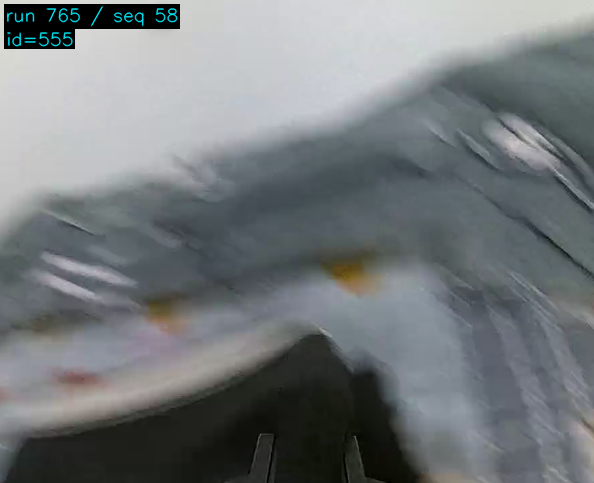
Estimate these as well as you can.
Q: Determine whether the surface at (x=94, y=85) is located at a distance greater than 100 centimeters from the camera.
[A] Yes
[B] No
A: [B] No
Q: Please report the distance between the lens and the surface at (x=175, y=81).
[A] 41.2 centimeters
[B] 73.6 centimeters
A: [B] 73.6 centimeters
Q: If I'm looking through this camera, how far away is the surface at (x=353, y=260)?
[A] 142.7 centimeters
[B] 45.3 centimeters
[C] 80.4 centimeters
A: [B] 45.3 centimeters
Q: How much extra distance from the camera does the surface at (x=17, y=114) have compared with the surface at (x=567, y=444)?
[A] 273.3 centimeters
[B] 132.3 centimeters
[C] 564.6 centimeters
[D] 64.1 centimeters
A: [D] 64.1 centimeters
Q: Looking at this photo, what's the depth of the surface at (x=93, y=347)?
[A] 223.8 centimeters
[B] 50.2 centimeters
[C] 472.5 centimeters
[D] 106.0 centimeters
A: [B] 50.2 centimeters
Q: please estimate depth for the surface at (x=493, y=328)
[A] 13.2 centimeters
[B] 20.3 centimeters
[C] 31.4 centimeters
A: [C] 31.4 centimeters
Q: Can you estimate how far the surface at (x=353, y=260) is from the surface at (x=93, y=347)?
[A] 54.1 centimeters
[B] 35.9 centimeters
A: [B] 35.9 centimeters
